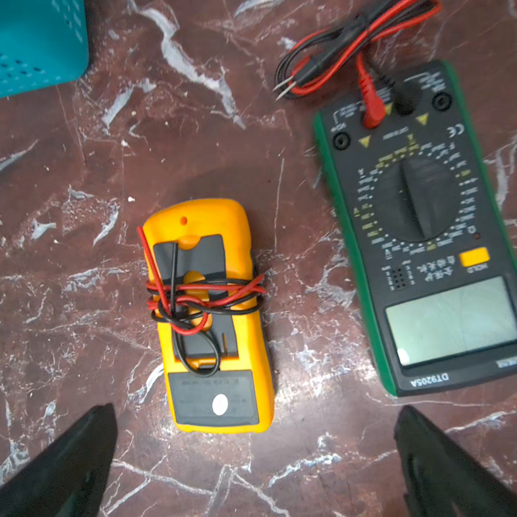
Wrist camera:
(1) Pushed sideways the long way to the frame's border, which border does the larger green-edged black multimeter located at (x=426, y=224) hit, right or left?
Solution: left
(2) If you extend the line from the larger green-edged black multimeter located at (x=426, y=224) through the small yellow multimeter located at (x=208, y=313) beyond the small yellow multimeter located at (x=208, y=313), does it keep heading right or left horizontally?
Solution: left
